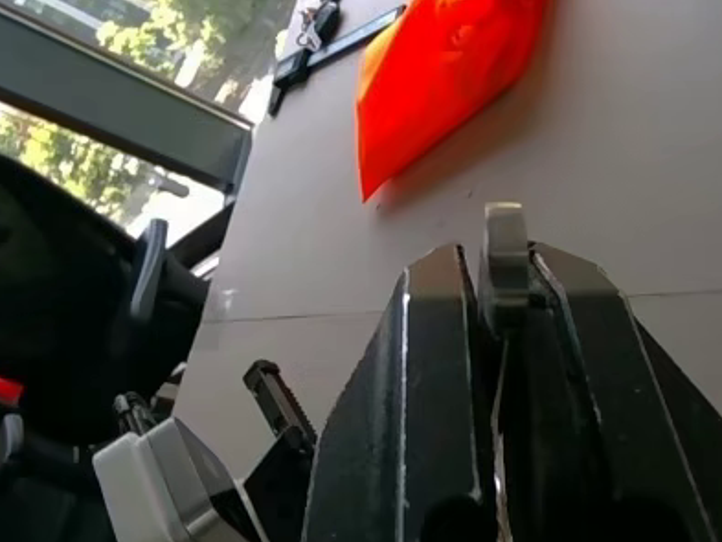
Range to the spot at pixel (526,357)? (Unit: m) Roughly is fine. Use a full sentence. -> The z-distance from the camera to the spot at pixel (526,357) is 0.07 m.
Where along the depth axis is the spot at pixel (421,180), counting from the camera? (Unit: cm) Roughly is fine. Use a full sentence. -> The camera sees the spot at pixel (421,180) at a depth of 49 cm.
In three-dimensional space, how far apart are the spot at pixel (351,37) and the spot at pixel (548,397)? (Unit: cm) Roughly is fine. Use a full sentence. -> In the real scene, the spot at pixel (351,37) and the spot at pixel (548,397) are separated by 67 cm, point to point.
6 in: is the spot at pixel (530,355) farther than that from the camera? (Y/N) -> N
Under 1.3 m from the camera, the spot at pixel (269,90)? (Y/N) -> Y
